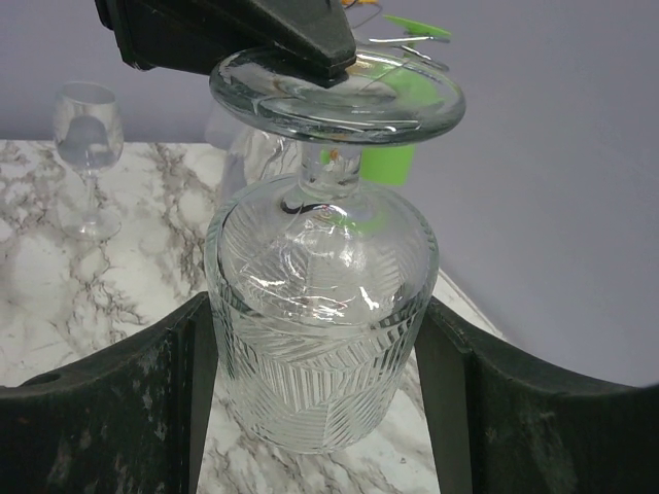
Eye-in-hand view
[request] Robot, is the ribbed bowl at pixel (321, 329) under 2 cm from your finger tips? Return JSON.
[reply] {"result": false}
